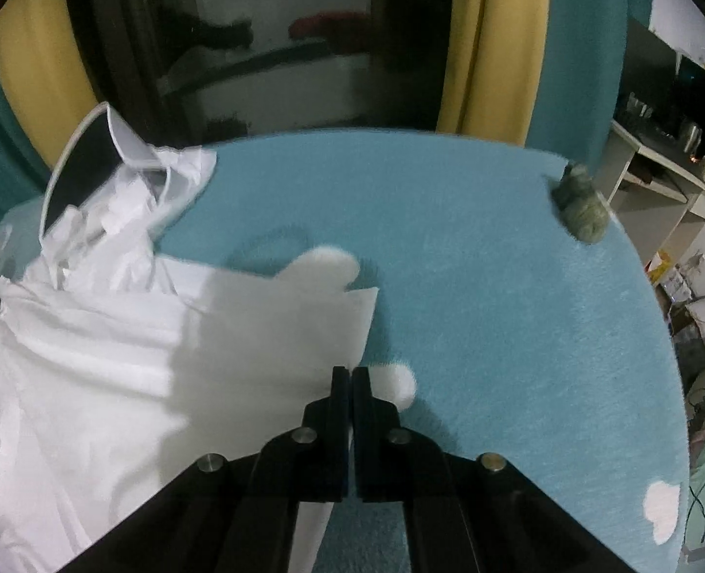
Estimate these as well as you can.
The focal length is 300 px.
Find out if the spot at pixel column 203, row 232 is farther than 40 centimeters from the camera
no

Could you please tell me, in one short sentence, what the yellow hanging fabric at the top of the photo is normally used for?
It looks like a curtain, which is normally used to cover a window and block light.

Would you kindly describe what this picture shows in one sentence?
A black two-fingered gripper is over a blue fuzzy surface with white patches, with a crumpled white cloth on the left, a small greenish-grey object at the upper right, and yellow and teal curtains behind.

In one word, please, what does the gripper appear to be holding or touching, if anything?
Nothing

